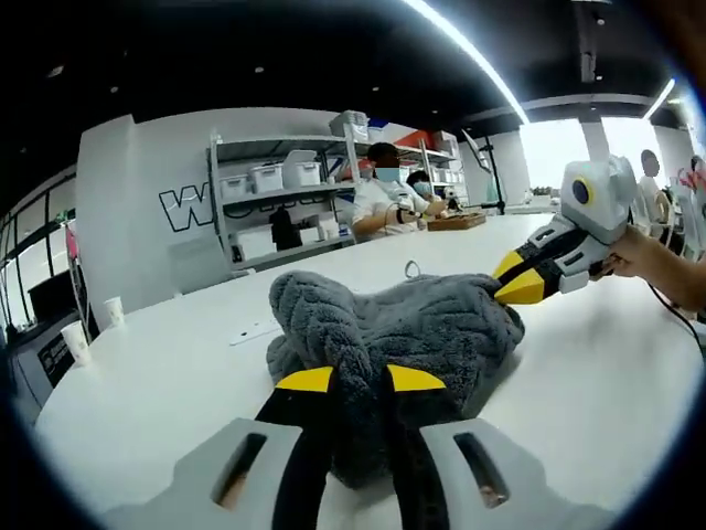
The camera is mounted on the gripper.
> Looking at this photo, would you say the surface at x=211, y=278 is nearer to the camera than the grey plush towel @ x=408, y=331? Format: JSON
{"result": false}
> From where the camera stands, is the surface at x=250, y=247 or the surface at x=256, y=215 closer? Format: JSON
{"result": "surface at x=250, y=247"}
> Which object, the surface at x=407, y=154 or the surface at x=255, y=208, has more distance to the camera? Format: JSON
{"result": "surface at x=407, y=154"}
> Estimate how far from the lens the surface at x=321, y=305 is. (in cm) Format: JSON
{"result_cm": 15}
